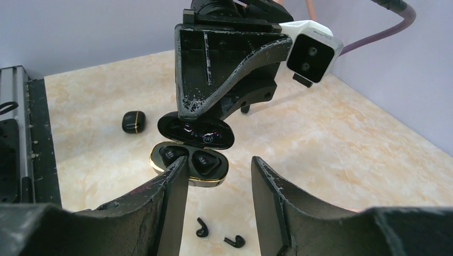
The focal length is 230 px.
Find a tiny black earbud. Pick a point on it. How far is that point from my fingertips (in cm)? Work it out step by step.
Where the fingertips would meet: pixel (220, 161), depth ≈ 14.9 cm
Tiny black earbud: pixel (203, 231), depth ≈ 33.2 cm
Forward = object depth − fingertip depth = 33.2 − 14.9 = 18.3 cm
Right of the fingertips ≈ -2.9 cm
Down from the fingertips ≈ 12.7 cm
Total distance = √(forward² + right² + down²) = √(18.3² + (-2.9)² + 12.7²) = 22.5 cm
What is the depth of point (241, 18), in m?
0.205
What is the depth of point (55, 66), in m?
0.616
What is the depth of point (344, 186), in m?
0.417
